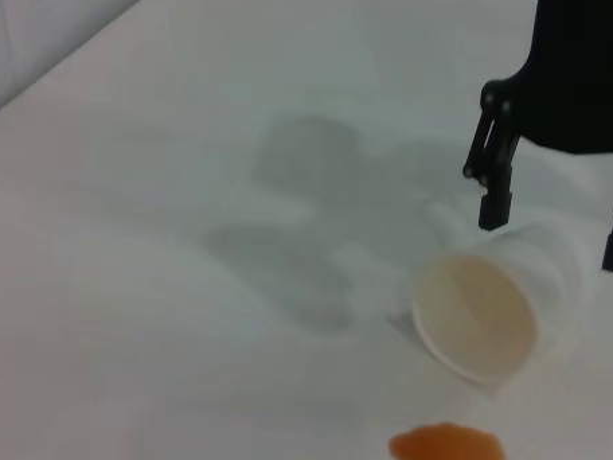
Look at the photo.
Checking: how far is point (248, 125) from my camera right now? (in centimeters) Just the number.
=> 59.2
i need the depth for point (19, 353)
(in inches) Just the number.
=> 15.9
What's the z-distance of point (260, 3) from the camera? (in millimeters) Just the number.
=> 761
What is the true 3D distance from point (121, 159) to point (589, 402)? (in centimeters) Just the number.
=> 32.4
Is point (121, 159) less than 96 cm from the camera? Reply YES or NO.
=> YES
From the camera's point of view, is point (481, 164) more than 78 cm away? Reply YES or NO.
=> NO
